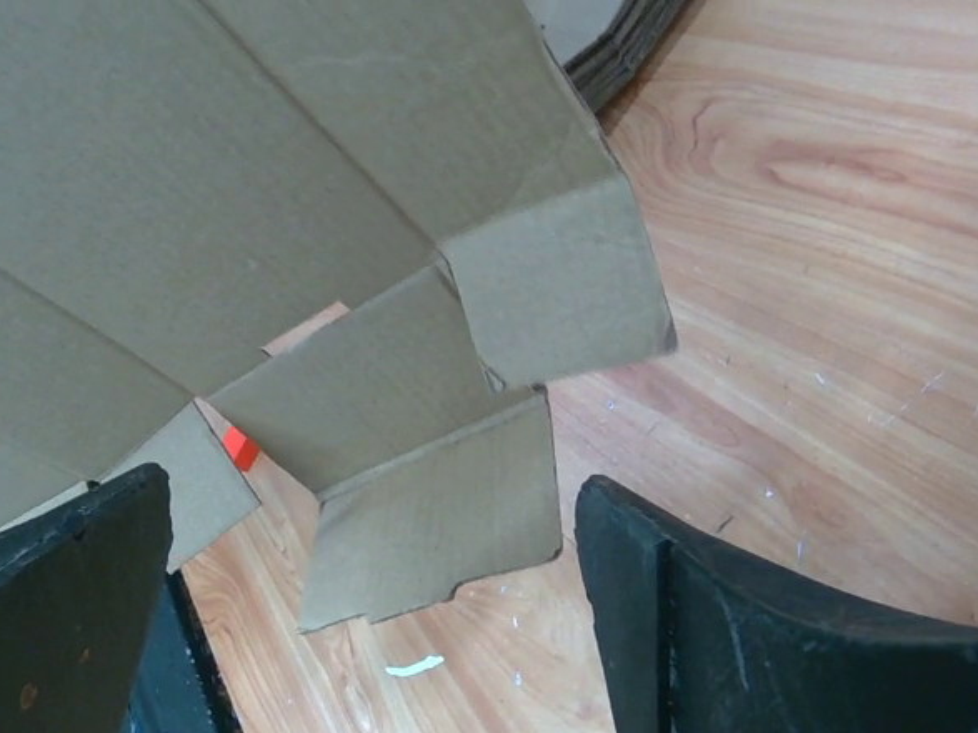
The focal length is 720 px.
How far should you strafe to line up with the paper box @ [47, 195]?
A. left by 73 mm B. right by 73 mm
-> A. left by 73 mm
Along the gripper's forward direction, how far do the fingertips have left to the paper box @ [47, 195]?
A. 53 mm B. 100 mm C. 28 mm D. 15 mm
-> A. 53 mm
